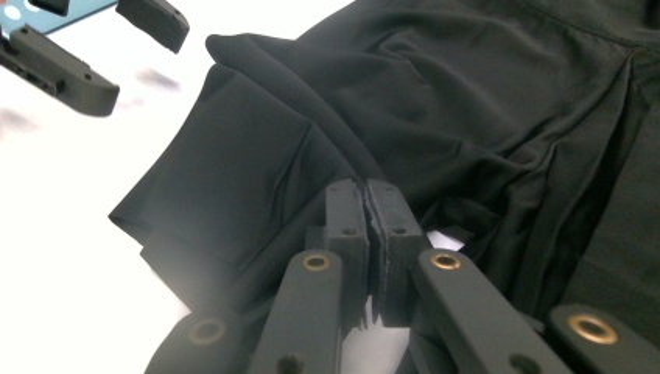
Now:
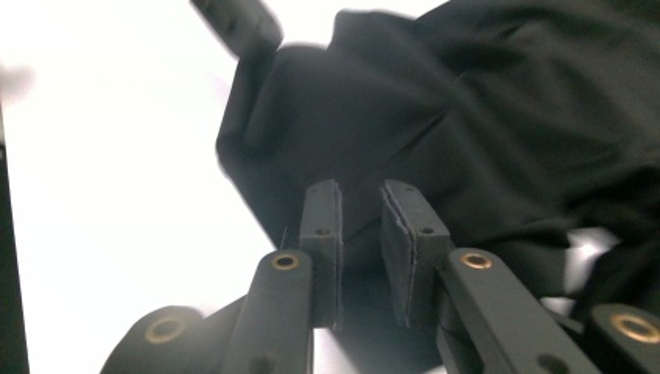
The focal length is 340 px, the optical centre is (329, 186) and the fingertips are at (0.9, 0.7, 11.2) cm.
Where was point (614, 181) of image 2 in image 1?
[455, 177]
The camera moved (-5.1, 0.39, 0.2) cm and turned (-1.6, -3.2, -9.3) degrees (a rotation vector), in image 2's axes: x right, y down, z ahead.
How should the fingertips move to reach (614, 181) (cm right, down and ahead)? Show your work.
Match in image 1: (455, 177)
Lens distortion: small
Corrected for the turn = (455, 177) rotated by (1.6, 3.2, 9.3) degrees = (478, 190)
Disparity in x = 478 - 614 = -136 px
Pixels from centre = 478 - 329 = 149 px
Depth = (focal length * move right - pixels from centre * move ahead) / disparity = (340 * (-5.1) - 149 * 0.2) / (-136) = (-1734 - 29.8) / (-136) = -1763.8 / (-136) = 13.0 cm
Right of the camera = (x - centre x) * depth / focal length = (614 - 329) * 13.0 / 340 = 10.9 cm
Down from the camera = (y - centre y) * depth / focal length = (181 - 186) * 13.0 / 340 = -0.2 cm
From the fingertips = (right, down, depth) - fingertips = (10.9, -0.2, 13.0) - (0.9, 0.7, 11.2) = (10.0, -0.9, 1.8) cm
Between the fingers? no
